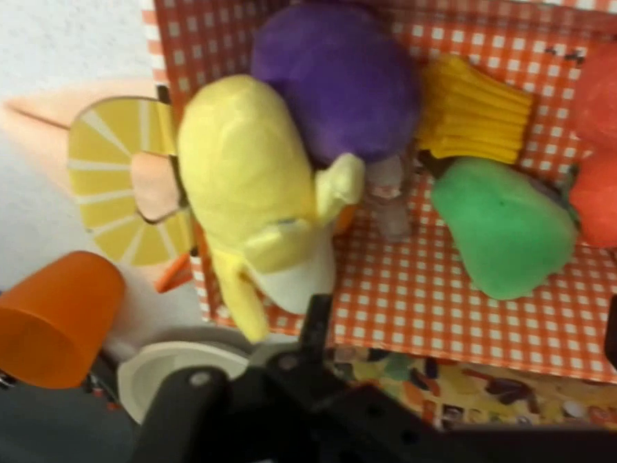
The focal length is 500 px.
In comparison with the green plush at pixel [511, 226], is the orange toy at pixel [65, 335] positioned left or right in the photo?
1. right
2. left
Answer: 2. left
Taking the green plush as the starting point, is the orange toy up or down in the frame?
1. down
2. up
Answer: 1. down
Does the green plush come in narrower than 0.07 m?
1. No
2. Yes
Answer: 2. Yes
